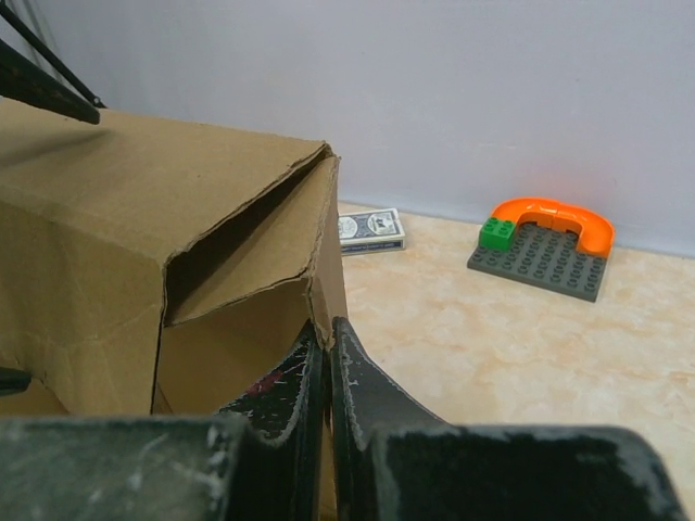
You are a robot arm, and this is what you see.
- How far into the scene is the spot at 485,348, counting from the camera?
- Close to 16.3 inches.
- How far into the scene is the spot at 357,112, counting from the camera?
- Close to 23.5 inches.
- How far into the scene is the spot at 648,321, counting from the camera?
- Close to 16.8 inches.
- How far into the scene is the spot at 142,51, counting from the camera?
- Close to 26.9 inches.
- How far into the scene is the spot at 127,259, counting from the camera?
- Close to 4.3 inches.
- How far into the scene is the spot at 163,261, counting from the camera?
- Close to 4.1 inches.
